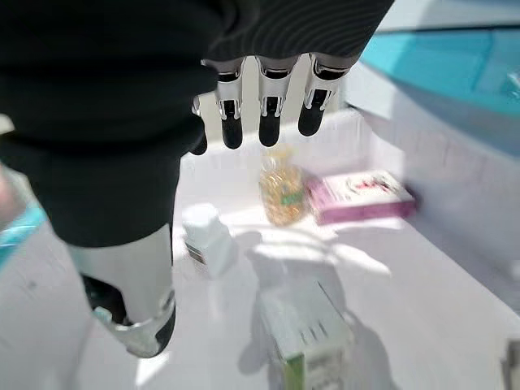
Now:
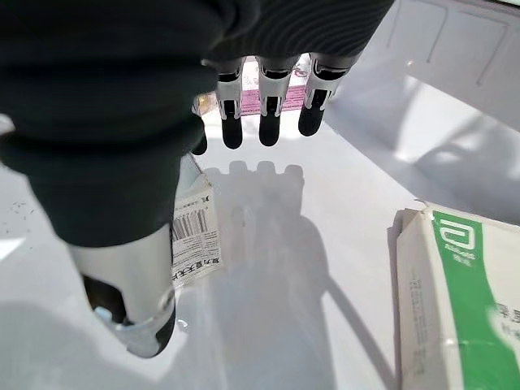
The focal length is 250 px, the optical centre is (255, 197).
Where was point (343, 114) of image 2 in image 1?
[431, 231]
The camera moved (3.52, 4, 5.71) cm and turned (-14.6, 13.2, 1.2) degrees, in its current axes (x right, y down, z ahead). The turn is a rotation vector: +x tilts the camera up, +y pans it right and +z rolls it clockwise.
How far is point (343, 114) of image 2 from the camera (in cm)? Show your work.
Same point in image 1: (431, 231)
Lens distortion: small
Corrected for the turn = (431, 231) rotated by (14.6, -13.2, -1.2) degrees = (356, 164)
Parallax in y = 164 − 114 = 50 px
Pixels from centre = 164 − 197 = -33 px
Depth = (focal length × move down − pixels from centre × move ahead) / parallax = (250 × 4 − (-33) × 5.71) / 50 = (1000 − (-188.43)) / 50 = 1188.43 / 50 = 23.8 cm
